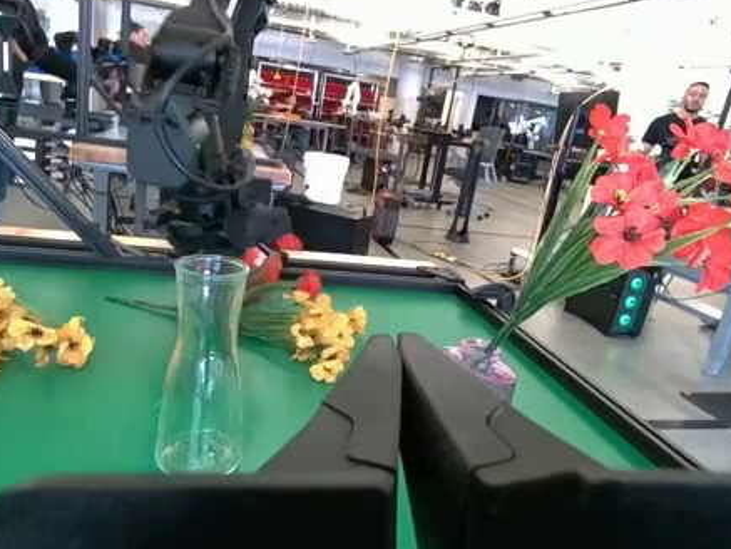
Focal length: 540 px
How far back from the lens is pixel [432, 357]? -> 9.2cm.
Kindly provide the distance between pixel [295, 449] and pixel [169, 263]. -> 75.9cm.
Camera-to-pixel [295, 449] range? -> 6.2cm.
